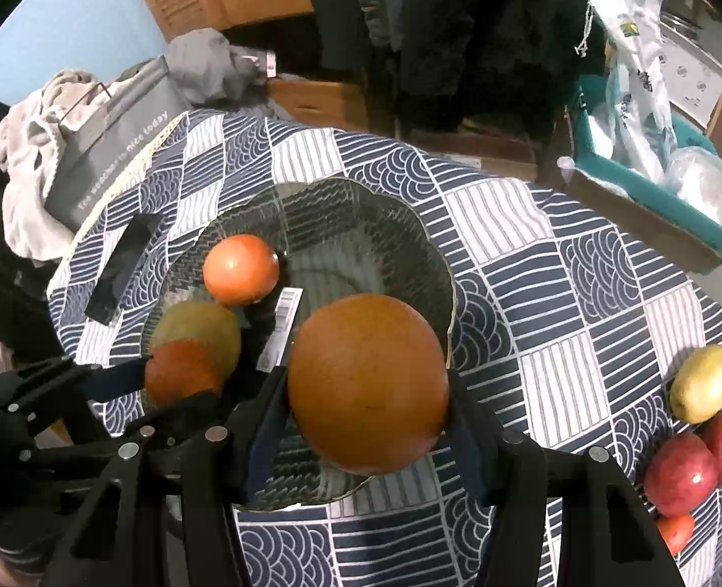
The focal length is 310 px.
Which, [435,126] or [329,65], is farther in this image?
[435,126]

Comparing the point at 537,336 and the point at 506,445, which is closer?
the point at 506,445

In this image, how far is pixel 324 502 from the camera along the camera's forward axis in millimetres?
167

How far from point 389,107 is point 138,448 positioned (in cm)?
84.0

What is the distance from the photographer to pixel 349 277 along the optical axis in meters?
0.250

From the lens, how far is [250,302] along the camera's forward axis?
0.770 ft

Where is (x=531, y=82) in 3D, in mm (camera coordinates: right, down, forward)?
(283, -355, 376)

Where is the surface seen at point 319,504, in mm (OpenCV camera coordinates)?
(-27, 136, 167)

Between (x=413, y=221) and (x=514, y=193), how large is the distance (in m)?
0.105

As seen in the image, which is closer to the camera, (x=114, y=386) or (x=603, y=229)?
(x=114, y=386)

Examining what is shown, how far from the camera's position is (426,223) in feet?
0.797

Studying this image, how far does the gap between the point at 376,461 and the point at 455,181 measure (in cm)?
22.8

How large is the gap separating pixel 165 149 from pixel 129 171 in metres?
0.071

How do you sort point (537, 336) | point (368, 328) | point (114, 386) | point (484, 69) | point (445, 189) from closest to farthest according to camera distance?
point (368, 328), point (114, 386), point (537, 336), point (445, 189), point (484, 69)

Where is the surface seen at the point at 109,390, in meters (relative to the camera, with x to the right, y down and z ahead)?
(-0.138, 0.053, 0.124)

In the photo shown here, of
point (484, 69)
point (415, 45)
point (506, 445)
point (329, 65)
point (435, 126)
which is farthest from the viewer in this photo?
point (435, 126)

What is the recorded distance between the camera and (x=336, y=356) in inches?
3.49

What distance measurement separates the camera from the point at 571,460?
0.061 meters

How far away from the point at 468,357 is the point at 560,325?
0.076 metres

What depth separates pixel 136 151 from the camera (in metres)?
0.390

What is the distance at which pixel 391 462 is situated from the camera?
3.36 inches

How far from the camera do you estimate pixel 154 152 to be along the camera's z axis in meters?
0.386

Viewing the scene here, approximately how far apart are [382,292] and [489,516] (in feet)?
0.591
